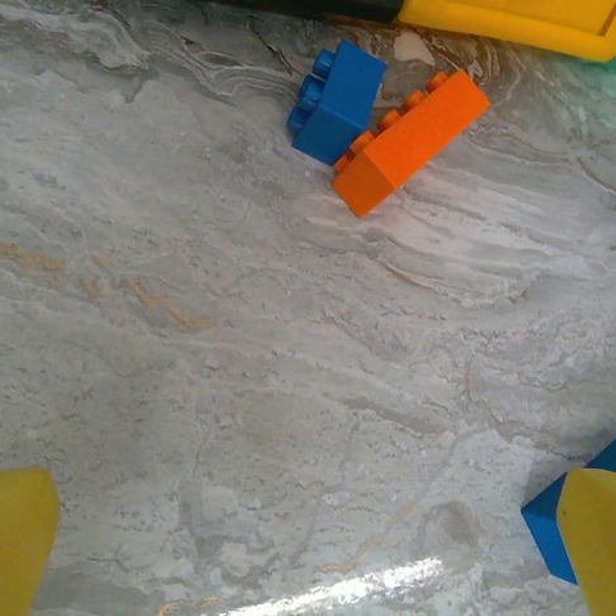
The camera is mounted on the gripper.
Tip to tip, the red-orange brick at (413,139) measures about 3 in.
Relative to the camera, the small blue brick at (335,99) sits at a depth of 7 in.
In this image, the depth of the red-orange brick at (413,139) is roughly 7 in.
